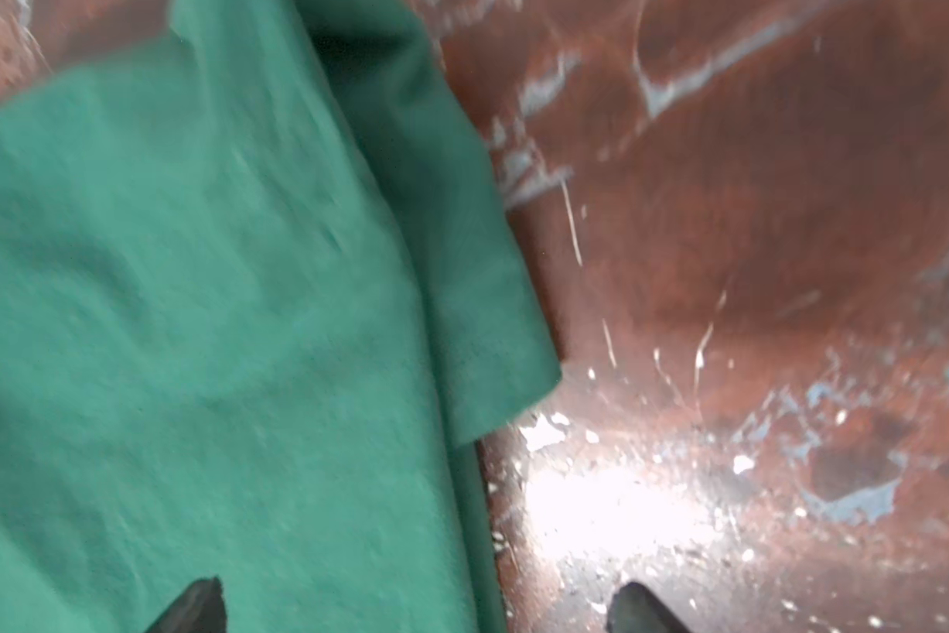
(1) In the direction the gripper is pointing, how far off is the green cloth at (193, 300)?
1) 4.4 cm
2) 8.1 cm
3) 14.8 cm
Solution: 2
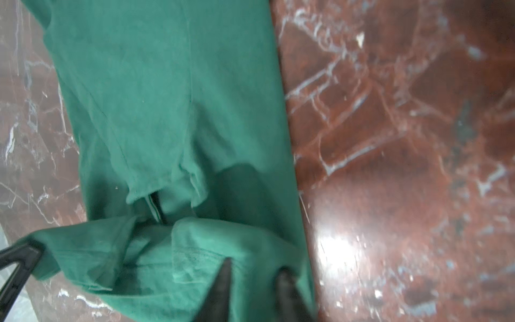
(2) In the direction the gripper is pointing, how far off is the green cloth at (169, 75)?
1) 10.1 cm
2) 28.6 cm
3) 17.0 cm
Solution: 1
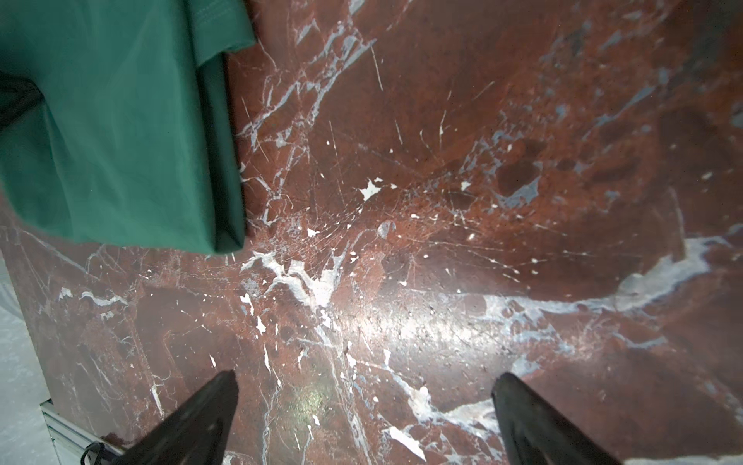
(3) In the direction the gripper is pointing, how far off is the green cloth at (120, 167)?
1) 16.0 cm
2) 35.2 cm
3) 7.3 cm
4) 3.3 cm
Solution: 1
